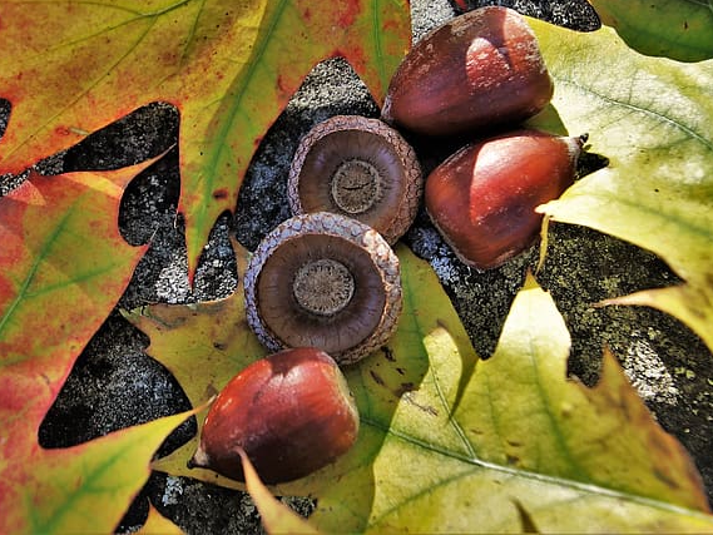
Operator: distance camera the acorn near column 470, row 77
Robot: About 7 in from the camera.
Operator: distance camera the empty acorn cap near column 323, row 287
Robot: About 7 in from the camera.
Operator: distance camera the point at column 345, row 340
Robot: About 7 in from the camera.
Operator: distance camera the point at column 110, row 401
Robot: About 7 in from the camera.
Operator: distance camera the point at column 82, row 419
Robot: About 7 in from the camera.
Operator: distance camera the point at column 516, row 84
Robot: About 7 in from the camera.
